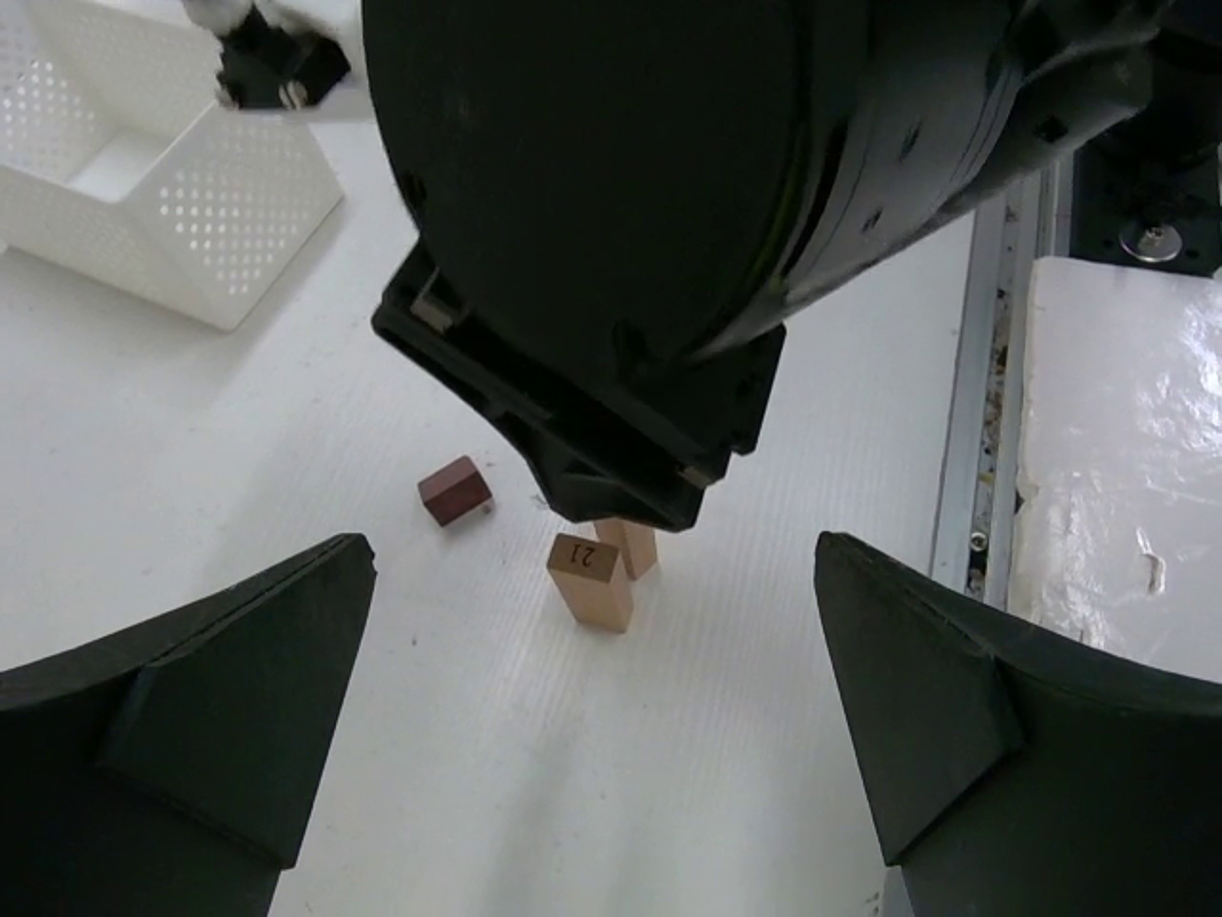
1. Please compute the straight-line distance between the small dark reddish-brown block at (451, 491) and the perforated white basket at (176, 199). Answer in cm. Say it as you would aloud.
Twenty centimetres
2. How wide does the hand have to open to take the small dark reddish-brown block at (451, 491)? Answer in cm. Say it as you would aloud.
Three centimetres
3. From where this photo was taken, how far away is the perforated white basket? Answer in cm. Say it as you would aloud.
Thirty-seven centimetres
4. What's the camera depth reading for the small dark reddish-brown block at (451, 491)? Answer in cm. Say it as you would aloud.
Thirty-five centimetres
